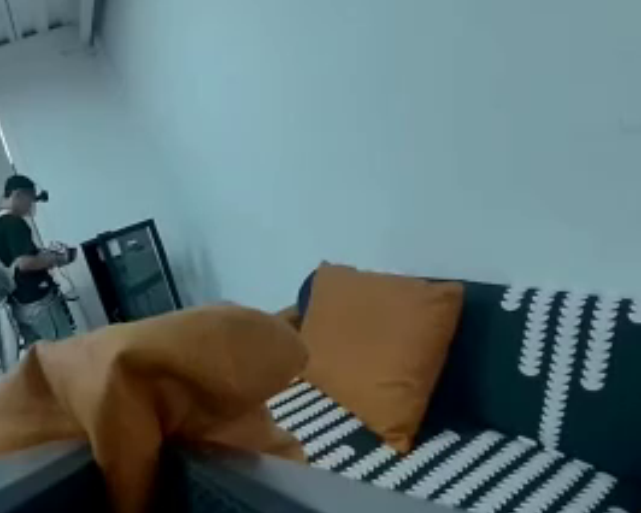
Which is farther away in this picture, pixel column 459, row 44 or pixel column 292, row 410?
a) pixel column 459, row 44 b) pixel column 292, row 410
Answer: b
Which is farther away in this picture, pixel column 408, row 434 or pixel column 95, row 85?
a) pixel column 408, row 434 b) pixel column 95, row 85
Answer: b
Which is farther away in this picture, pixel column 6, row 217 or pixel column 408, row 222?
a) pixel column 408, row 222 b) pixel column 6, row 217
Answer: b
Let me know the depth of pixel column 222, row 167.
a) 1804mm b) 3089mm c) 5288mm d) 9051mm
Answer: a
Kindly provide the distance between pixel column 222, row 167 and pixel column 292, row 410.
a) 723mm b) 1246mm
Answer: b
